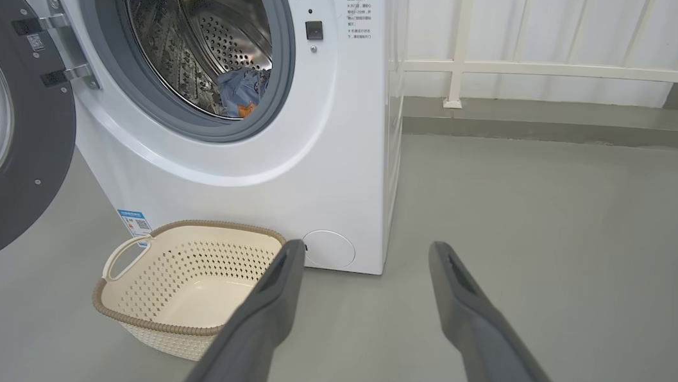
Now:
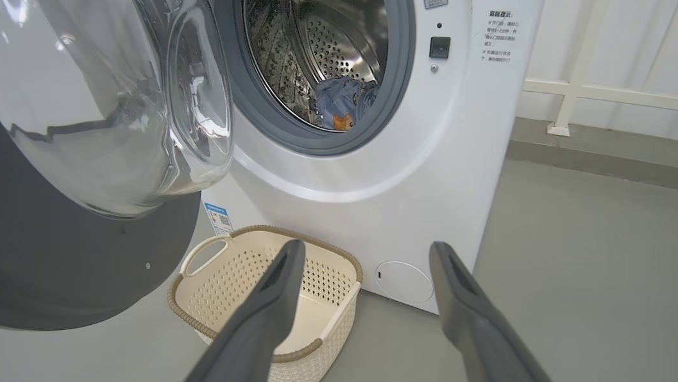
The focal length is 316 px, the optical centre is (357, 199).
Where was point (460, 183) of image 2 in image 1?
[354, 148]
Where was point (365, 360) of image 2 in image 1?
[301, 325]
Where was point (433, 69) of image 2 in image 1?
[312, 50]
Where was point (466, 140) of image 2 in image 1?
[350, 110]
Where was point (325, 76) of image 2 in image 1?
[226, 70]
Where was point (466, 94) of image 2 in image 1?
[342, 69]
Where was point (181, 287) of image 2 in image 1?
[106, 291]
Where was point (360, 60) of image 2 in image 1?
[258, 52]
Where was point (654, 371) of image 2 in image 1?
[537, 283]
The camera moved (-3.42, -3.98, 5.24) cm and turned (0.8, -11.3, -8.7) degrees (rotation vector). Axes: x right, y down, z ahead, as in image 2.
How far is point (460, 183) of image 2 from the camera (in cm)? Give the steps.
In image 1: (354, 148)
Lens distortion: small
Without the rotation = (354, 148) rotated by (-0.8, 11.3, 8.7) degrees = (424, 156)
Shift in x = 424 - 460 = -36 px
Pixels from centre = 424 - 357 = 67 px
Depth = (focal length × move right - pixels from centre × move ahead) / shift = (316 × (-3.42) - 67 × 5.24) / (-36) = (-1080.72 - 351.08) / (-36) = -1431.8 / (-36) = 39.8 cm
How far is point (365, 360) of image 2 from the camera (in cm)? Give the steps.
In image 1: (301, 325)
Lens distortion: small
Without the rotation = (301, 325) rotated by (-0.8, 11.3, 8.7) degrees = (345, 322)
Shift in y = 322 - 360 = -38 px
Pixels from centre = 322 - 199 = 123 px
Depth = (focal length × move down - pixels from centre × move ahead) / shift = (316 × (-3.98) - 123 × 5.24) / (-38) = (-1257.68 - 644.52) / (-38) = -1902.2 / (-38) = 50.1 cm
